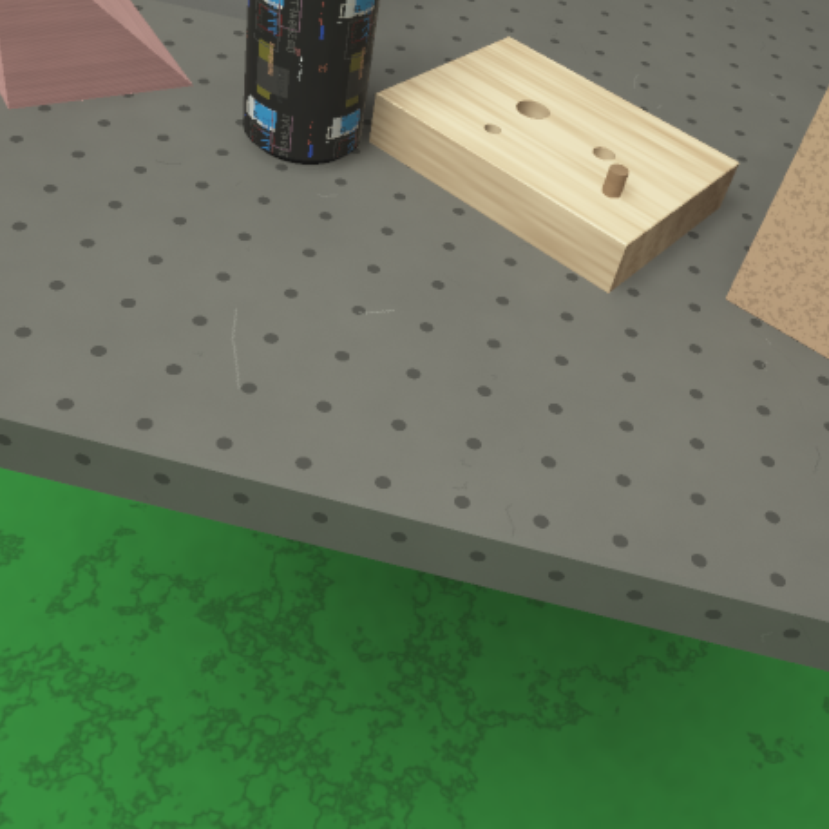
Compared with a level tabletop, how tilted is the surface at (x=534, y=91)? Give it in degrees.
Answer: 1
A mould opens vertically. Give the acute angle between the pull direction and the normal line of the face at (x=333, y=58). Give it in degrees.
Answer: 90
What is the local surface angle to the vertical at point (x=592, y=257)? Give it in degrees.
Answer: 0
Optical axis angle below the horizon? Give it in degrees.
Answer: 46
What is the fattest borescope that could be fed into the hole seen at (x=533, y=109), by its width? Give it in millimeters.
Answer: 16
